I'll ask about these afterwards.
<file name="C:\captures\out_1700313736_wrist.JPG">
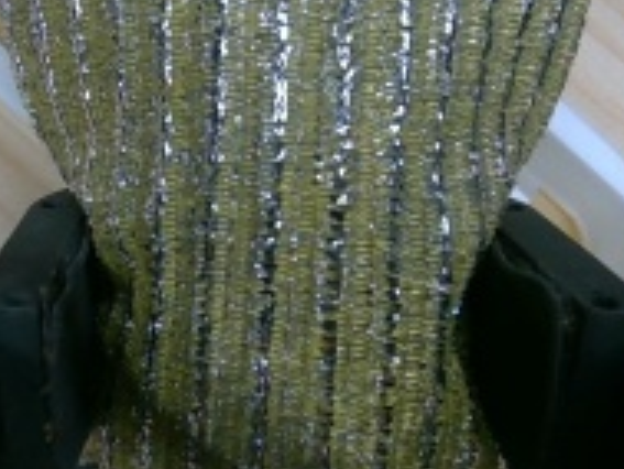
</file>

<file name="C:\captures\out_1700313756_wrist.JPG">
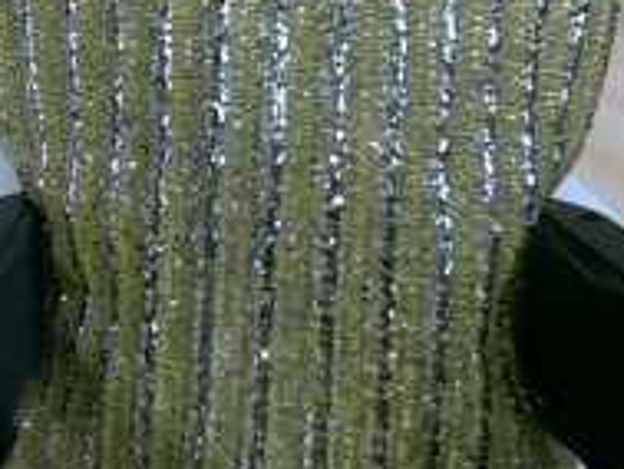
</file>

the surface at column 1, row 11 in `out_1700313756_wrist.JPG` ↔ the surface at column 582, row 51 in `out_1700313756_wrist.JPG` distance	6.4 cm
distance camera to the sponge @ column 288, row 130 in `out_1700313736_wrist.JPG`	7.3 cm
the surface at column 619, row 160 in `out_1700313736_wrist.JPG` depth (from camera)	14.0 cm
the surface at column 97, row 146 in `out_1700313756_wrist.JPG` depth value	7.8 cm
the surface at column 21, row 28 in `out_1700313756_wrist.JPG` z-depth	7.6 cm
